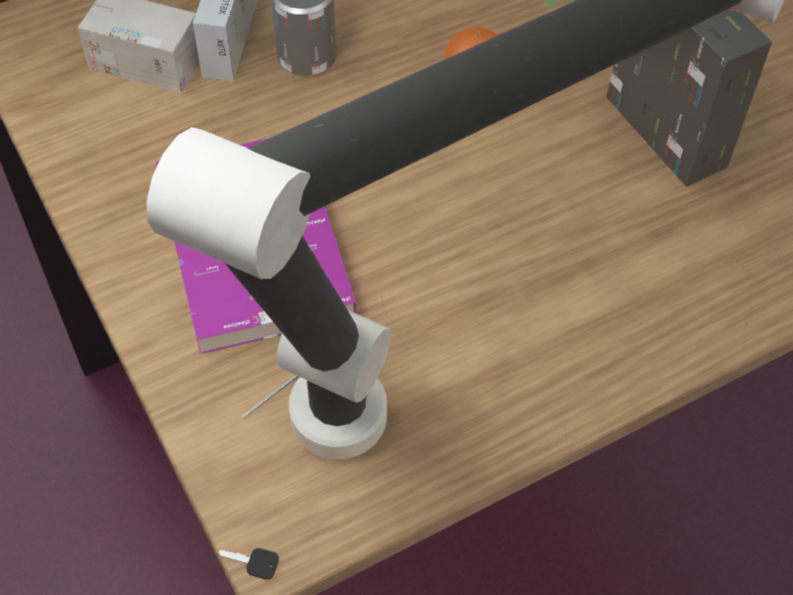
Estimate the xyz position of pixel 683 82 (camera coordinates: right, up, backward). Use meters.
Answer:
(0.313, 0.234, -1.353)

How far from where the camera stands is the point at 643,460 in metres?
2.227

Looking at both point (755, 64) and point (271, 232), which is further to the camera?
point (755, 64)

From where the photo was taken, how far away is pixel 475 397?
4.196ft

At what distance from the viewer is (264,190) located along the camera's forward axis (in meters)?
0.767

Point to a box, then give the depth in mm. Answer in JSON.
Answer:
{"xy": [141, 42], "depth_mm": 1462}

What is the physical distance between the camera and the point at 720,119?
135.5cm

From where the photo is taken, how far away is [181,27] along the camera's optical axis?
1.476m

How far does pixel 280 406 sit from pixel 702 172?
55.8 cm

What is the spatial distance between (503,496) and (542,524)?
3.110ft

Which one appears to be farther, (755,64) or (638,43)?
(755,64)

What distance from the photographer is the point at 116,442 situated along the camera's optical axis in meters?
2.238

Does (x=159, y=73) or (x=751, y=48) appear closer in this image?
(x=751, y=48)

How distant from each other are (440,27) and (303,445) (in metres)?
0.617

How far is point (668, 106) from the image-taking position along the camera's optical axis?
4.590 ft

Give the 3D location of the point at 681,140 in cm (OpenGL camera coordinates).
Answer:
(32.2, 17.8, -140.4)

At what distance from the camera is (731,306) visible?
134.4cm

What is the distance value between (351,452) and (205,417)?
15.7cm
